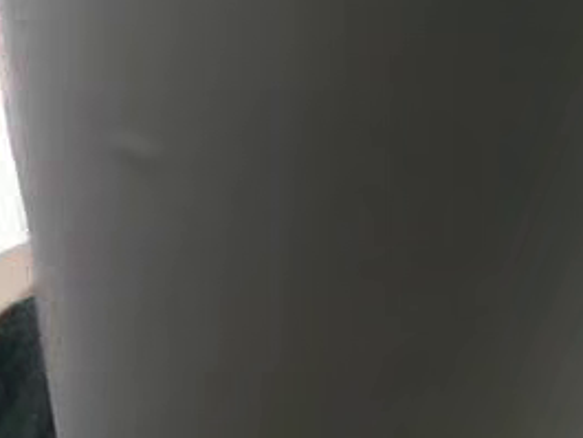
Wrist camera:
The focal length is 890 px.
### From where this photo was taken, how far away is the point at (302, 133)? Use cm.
4.9

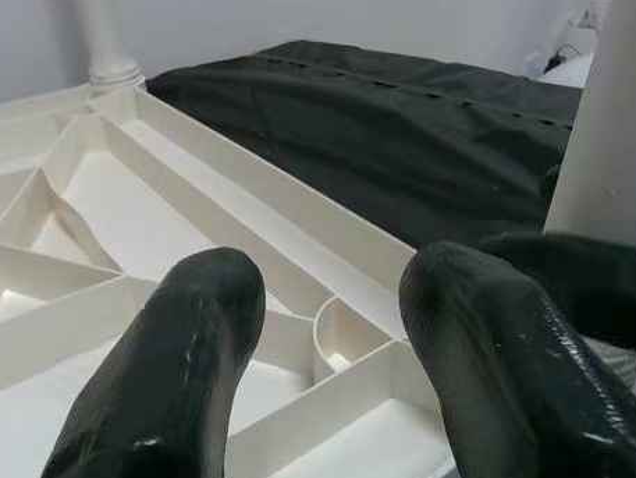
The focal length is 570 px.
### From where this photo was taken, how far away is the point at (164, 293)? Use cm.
7.6

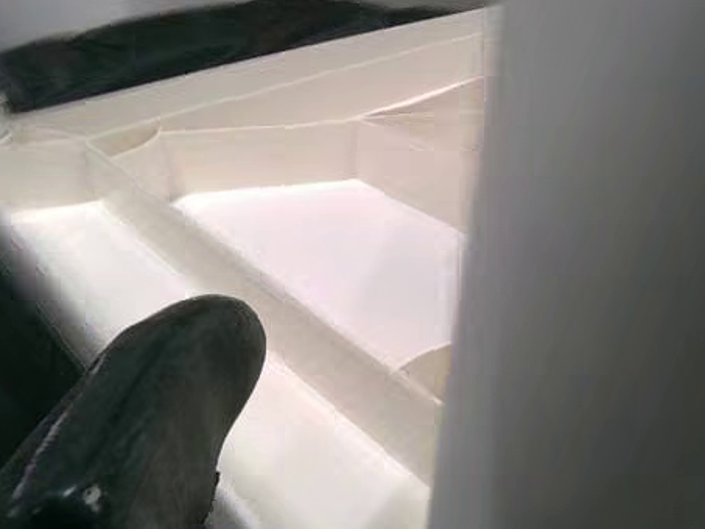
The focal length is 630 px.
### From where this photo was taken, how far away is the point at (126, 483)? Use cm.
6.2

